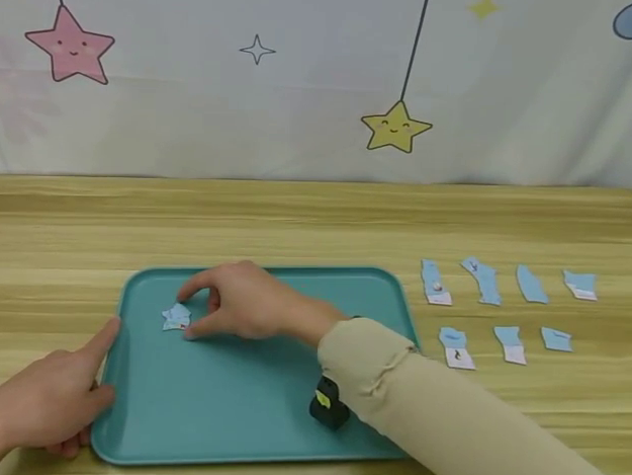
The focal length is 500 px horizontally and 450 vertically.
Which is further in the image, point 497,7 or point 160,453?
point 497,7

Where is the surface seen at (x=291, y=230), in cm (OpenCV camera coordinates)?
(-3.2, -1.0, 61.9)

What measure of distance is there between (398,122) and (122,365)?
1.486ft

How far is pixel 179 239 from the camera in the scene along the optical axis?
0.59 metres

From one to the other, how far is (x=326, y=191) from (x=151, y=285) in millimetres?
279

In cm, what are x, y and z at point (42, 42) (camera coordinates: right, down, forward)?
(-31.7, -25.1, 52.6)

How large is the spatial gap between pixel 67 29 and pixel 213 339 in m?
0.41

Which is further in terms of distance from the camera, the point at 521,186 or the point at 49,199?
the point at 521,186

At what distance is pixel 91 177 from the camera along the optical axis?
0.67 meters

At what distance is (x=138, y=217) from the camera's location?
61.2 cm

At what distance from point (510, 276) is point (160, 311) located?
1.310 ft

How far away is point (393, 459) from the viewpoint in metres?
0.44

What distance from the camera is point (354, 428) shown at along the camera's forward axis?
44.6 cm

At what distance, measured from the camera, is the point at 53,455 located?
1.311 ft

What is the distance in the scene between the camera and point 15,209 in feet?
1.97

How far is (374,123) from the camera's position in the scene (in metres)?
0.65

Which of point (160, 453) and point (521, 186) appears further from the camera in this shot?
point (521, 186)

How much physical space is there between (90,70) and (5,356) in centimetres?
36.2

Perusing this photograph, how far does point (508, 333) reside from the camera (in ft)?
1.81

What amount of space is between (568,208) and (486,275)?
0.20 m

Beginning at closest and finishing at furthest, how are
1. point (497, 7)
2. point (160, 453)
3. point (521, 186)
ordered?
point (160, 453) < point (497, 7) < point (521, 186)

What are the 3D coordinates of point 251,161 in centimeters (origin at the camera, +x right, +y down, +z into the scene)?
(-9.0, -11.7, 67.9)

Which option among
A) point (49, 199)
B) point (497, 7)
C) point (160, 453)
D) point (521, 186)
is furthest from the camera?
point (521, 186)
